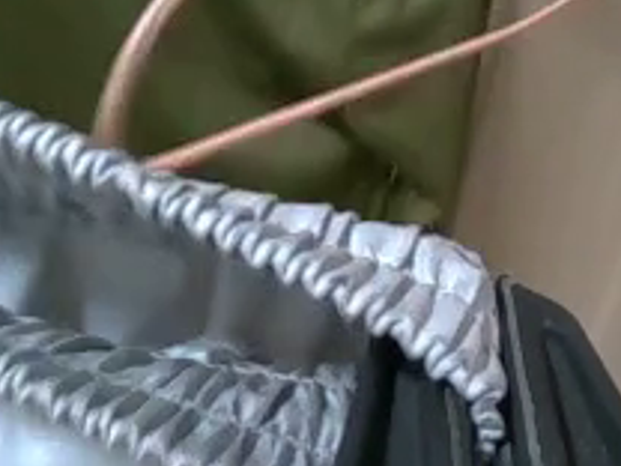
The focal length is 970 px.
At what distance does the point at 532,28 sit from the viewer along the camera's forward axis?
0.643 meters

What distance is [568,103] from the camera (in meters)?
0.648

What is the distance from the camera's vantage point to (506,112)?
674mm

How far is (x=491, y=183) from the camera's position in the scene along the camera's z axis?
2.289 feet

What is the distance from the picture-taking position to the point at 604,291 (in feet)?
2.236

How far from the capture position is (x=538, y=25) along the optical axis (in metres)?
0.642
